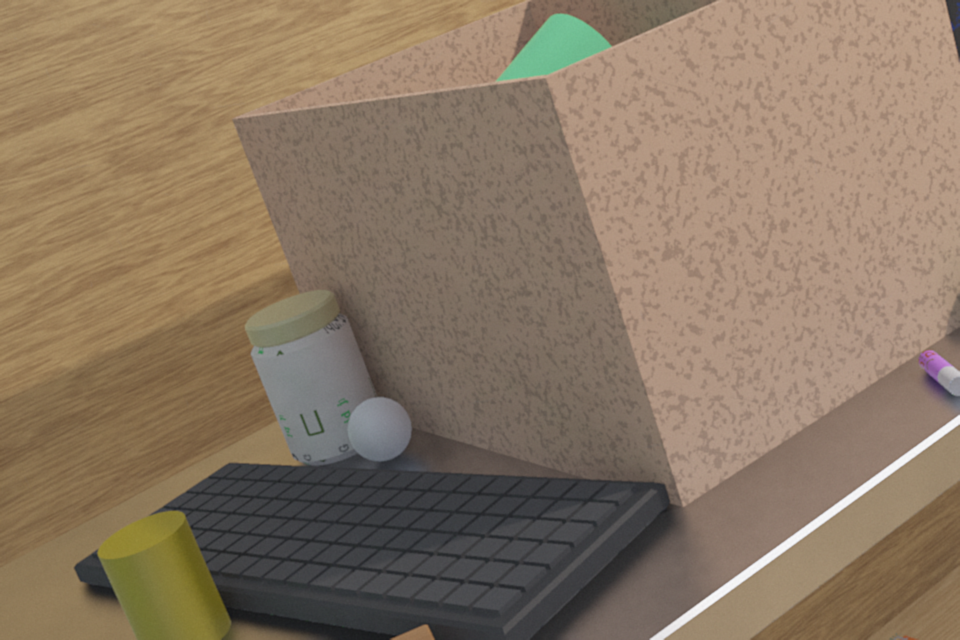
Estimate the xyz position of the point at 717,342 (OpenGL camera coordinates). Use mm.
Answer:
(117, -11, -685)

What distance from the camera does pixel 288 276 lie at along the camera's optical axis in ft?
4.16

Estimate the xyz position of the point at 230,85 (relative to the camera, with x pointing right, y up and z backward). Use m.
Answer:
(-0.220, 0.206, -1.225)

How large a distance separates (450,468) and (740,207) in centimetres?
24.9

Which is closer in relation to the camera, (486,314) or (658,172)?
(658,172)

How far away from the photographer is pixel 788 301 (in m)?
0.71

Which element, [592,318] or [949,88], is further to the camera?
[949,88]

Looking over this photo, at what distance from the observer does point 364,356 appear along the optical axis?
932 mm

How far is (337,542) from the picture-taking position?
29.03 inches

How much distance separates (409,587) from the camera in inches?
25.91

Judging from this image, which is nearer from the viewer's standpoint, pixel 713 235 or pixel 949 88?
pixel 713 235

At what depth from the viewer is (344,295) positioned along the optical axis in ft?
3.00

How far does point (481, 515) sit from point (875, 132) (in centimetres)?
28.7

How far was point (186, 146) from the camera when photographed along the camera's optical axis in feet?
3.96

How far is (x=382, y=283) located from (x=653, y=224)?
24.6 centimetres

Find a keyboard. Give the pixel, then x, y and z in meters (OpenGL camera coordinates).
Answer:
(406, 544), at (-0.037, -0.114, -0.705)

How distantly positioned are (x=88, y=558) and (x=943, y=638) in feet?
3.83

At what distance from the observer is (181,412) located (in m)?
1.22

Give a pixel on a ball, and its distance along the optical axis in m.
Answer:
(379,429), 0.853 m
